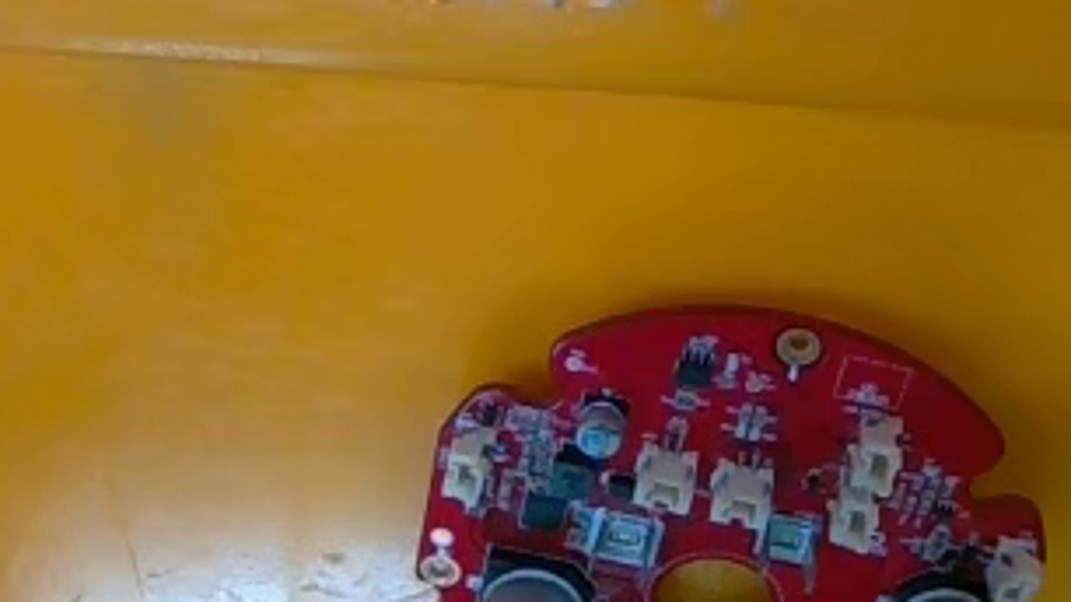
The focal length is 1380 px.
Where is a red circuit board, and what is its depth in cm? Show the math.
Position in the image: (495, 470)
Edges: (425, 535), (1041, 535)
Span in pixels = 1041 - 425 = 616 px
Real span ~ 9.2 cm
Depth = focal length * real span / span in pixels = 1380 * 9.2 / 616 = 20.6 cm
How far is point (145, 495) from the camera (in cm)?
21.4
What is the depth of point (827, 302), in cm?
20.3
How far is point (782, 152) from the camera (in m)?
0.195
